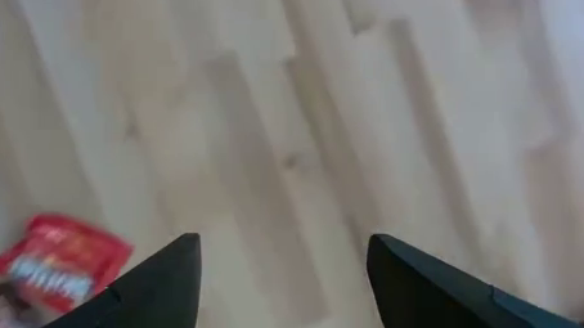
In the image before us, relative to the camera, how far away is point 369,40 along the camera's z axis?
1.065 ft

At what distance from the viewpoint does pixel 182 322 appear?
0.274 feet

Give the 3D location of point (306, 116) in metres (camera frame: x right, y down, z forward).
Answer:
(0.010, -0.035, 0.319)

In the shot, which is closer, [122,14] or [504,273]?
[122,14]

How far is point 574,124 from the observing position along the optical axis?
347 mm

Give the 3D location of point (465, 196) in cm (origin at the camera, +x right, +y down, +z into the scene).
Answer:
(13.4, 2.6, 33.7)

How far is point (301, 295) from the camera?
0.321m

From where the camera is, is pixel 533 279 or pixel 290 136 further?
pixel 533 279

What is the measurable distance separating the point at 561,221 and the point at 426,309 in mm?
328

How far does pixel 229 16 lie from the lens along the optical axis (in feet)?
1.018

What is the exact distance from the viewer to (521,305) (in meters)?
0.070

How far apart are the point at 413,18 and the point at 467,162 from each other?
0.117m

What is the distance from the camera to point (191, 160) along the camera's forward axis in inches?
12.13

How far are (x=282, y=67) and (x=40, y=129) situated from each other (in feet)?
0.602

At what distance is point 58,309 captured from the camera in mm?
286

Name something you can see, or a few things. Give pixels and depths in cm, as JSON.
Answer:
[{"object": "red candy", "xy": [59, 264], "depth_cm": 28.1}]

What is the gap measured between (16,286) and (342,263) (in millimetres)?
240
